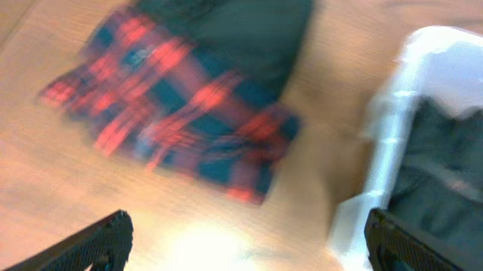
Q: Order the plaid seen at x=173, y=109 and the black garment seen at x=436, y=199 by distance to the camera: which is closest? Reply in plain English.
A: Looks like the black garment.
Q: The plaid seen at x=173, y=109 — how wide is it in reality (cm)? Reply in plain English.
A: My estimate is 16.7 cm.
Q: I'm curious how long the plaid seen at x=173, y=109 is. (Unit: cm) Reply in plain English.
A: I'd put the plaid seen at x=173, y=109 at 30.8 cm.
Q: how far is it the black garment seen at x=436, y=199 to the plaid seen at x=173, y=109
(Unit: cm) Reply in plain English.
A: That's roughly 31.3 cm.
